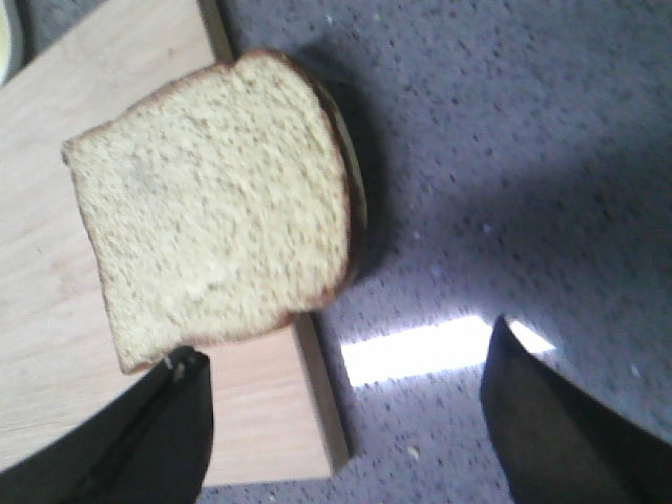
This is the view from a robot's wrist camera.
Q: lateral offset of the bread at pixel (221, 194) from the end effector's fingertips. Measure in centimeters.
5.1 centimetres left
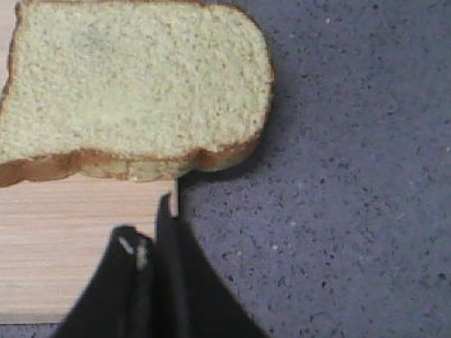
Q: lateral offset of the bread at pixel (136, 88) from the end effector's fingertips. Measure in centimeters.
0.6 centimetres left
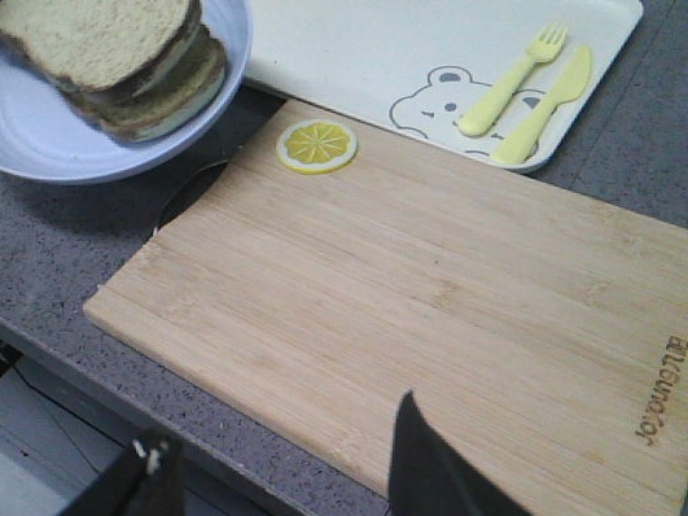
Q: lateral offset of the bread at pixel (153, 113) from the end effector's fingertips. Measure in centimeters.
8.1 centimetres left
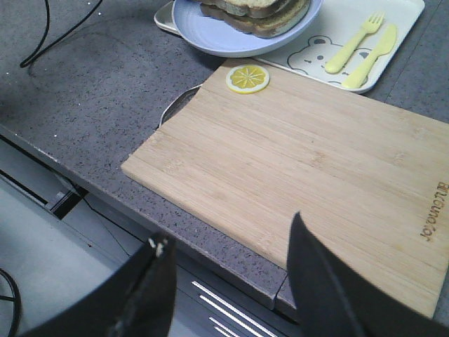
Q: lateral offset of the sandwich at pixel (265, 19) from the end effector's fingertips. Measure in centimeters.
5.5 centimetres right
